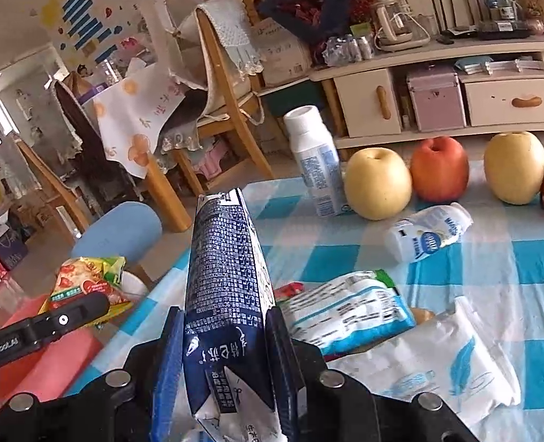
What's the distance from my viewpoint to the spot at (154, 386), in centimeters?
7.2
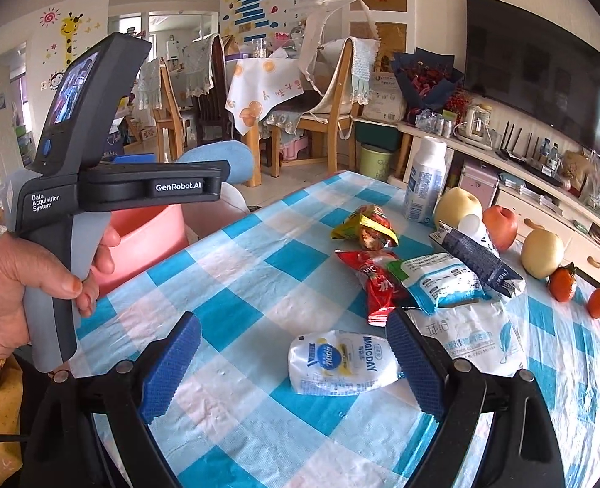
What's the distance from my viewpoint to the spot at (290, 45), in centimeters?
113.2
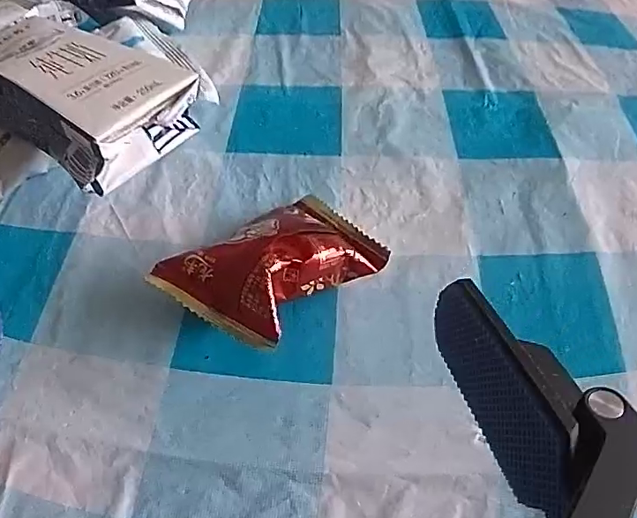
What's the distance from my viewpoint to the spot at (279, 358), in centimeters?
18.4
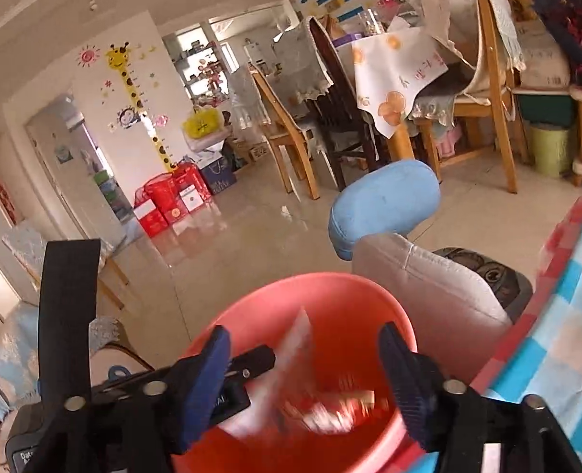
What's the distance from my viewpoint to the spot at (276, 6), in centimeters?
357.4
